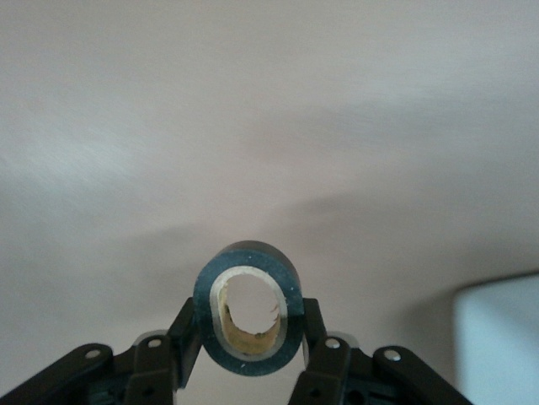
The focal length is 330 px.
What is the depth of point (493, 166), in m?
0.251
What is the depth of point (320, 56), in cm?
22.8
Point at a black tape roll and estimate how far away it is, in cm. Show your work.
Position in the image: (248, 368)
Edge pixels: (194, 308), (303, 308)
Apparent size = 303 - 194 = 109 px
Physical size ≈ 4.5 cm
Depth = focal length * physical size / apparent size = 330 * 4.5 / 109 = 13.6 cm
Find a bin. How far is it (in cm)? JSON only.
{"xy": [497, 337], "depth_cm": 21.5}
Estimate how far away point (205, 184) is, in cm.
23.8
